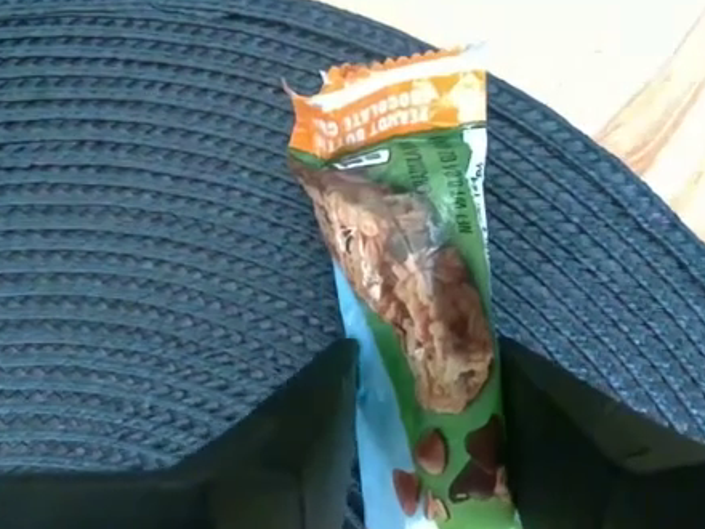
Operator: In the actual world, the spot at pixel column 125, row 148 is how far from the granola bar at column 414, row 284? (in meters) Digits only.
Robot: 0.068
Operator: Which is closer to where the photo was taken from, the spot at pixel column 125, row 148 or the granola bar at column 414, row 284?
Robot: granola bar at column 414, row 284
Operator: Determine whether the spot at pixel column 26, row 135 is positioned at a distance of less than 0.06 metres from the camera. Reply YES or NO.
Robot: NO
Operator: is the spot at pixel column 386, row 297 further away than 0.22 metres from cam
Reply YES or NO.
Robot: NO
